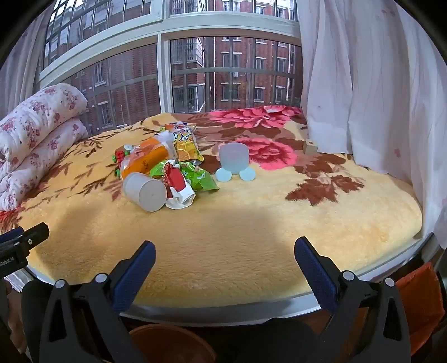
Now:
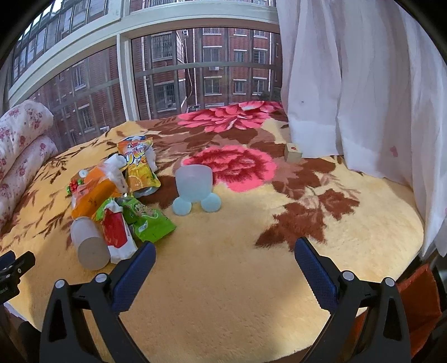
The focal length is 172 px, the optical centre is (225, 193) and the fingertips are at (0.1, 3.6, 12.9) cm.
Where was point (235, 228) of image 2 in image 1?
[268, 189]
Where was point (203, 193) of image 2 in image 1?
[242, 165]
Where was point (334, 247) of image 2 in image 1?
[343, 206]
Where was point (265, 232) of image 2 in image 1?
[292, 192]
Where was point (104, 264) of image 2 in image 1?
[159, 207]
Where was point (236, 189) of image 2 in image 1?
[266, 168]
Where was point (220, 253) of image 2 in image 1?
[259, 202]
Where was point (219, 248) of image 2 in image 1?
[258, 199]
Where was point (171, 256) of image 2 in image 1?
[220, 203]
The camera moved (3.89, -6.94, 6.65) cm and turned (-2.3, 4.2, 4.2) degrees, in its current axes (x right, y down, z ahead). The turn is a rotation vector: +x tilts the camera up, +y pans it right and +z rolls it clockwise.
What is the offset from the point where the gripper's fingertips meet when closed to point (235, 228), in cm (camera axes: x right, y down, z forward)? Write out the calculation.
In image 1: (268, 189)
Lens distortion: small
Corrected for the turn = (268, 189) rotated by (2.3, -4.2, -4.2) degrees = (254, 180)
Shift in y = 180 − 228 = -48 px
Pixels from centre = 180 − 193 = -13 px
Depth = (focal length × move down − pixels from centre × move ahead) / shift = (172 × (-6.94) − (-13) × 6.65) / (-48) = (-1193.68 − (-86.45)) / (-48) = -1107.23 / (-48) = 23.1 cm
Right of the camera = (x − centre x) × depth / focal length = (235 − 225) × 23.1 / 172 = 1.3 cm
Down from the camera = (y − centre y) × depth / focal length = (228 − 193) × 23.1 / 172 = 4.7 cm
From the fingertips = (right, down, depth) − fingertips = (1.3, 4.7, 23.1) − (0.1, 3.6, 12.9) = (1.2, 1.1, 10.2) cm
Between the fingers? no
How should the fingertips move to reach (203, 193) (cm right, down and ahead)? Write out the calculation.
In image 1: (242, 165)
Lens distortion: small
Corrected for the turn = (242, 165) rotated by (2.3, -4.2, -4.2) degrees = (227, 157)
Shift in y = 157 − 193 = -36 px
Pixels from centre = 157 − 193 = -36 px
Depth = (focal length × move down − pixels from centre × move ahead) / shift = (172 × (-6.94) − (-36) × 6.65) / (-36) = (-1193.68 − (-239.4)) / (-36) = -954.28 / (-36) = 26.5 cm
Right of the camera = (x − centre x) × depth / focal length = (203 − 225) × 26.5 / 172 = -3.4 cm
Down from the camera = (y − centre y) × depth / focal length = (193 − 193) × 26.5 / 172 = 0.0 cm
From the fingertips = (right, down, depth) − fingertips = (-3.4, 0.0, 26.5) − (0.1, 3.6, 12.9) = (-3.5, -3.6, 13.6) cm
Between the fingers? no
